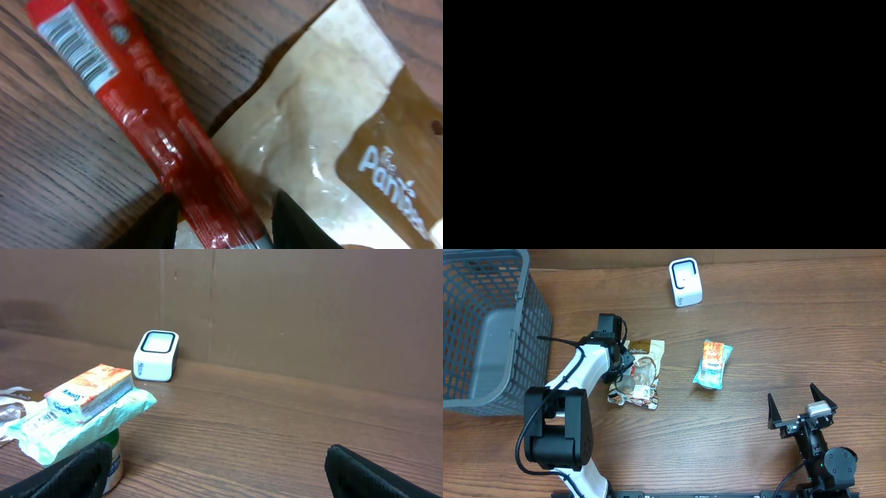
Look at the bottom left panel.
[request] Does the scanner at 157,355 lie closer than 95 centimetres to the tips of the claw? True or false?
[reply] True
